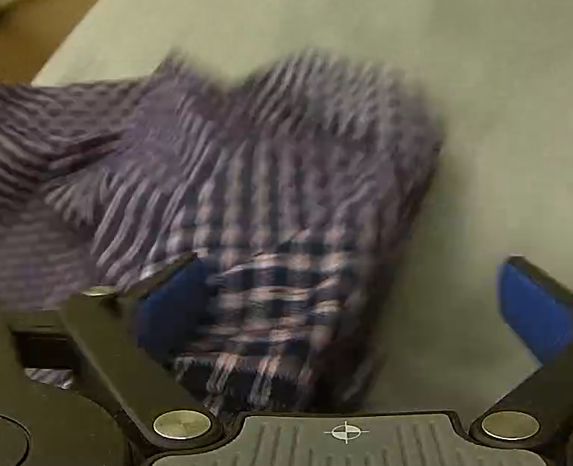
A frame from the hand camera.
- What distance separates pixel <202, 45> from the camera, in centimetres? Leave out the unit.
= 48.3
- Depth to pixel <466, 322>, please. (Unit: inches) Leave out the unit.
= 8.0
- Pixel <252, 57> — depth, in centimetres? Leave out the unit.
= 41.4
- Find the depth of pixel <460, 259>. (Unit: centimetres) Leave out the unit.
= 22.1
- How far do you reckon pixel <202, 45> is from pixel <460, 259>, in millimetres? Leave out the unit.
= 351
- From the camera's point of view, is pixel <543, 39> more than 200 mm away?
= Yes.
